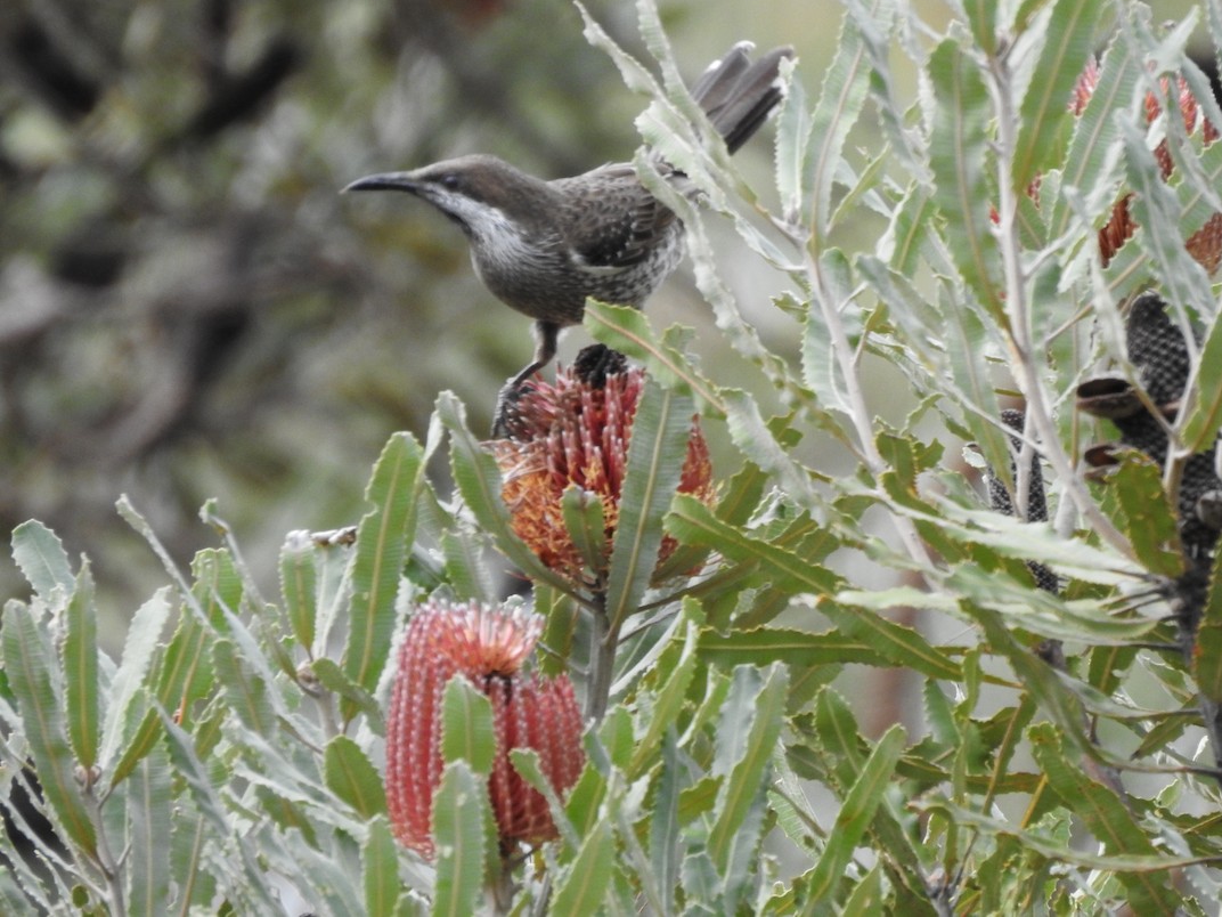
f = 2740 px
* **length (the green leaf at [806, 582]) (centimeters):** 13.6
* **the narrow leaf at [381, 561] width, estimated (centimeters):** 2.2
* **object length the narrow leaf at [381, 561] (centimeters):** 12.7
